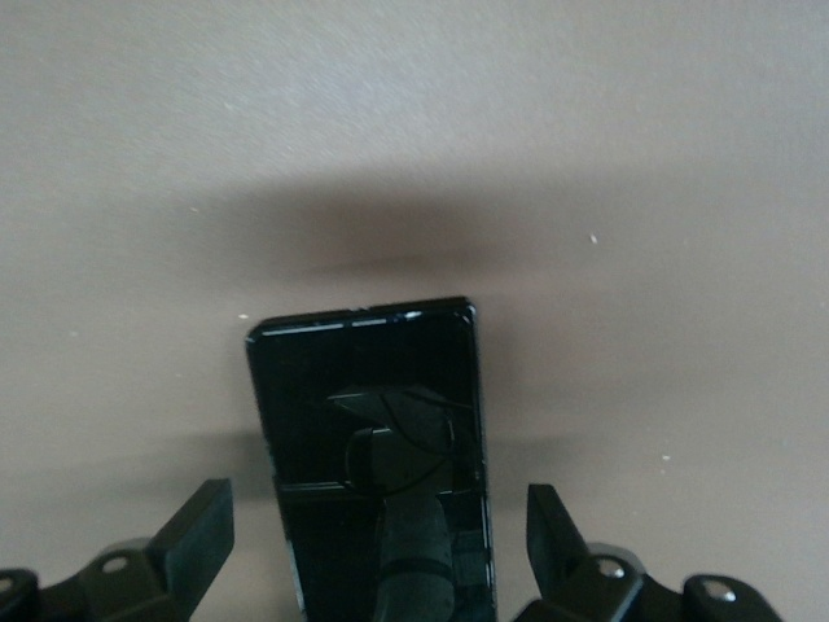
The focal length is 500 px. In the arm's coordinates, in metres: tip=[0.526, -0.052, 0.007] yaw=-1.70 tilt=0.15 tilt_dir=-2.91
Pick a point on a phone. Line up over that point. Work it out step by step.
Phone: at (368, 416)
Going straight down, the gripper lands at: (384, 490)
Offset right in the picture ≈ -0.004 m
Offset up in the picture ≈ 0.028 m
Picture right, in the arm's axes = (cos(yaw), sin(yaw)) = (cos(-1.70), sin(-1.70)) = (-0.129, -0.992)
Picture up, in the arm's axes = (-sin(yaw), cos(yaw)) = (0.992, -0.129)
Move = offset right · picture right + offset up · picture up = -0.004 · (-0.129, -0.992) + 0.028 · (0.992, -0.129) = (0.028, 0.000) m
Goal = tip + move = (0.526, -0.052) + (0.028, 0.000) = (0.554, -0.052) m
Length of the move = √(0.028² + 0.000²) = 0.028 m
Lined up before moving (within 0.02 m)? 0.028 ≥ 0.02, so no
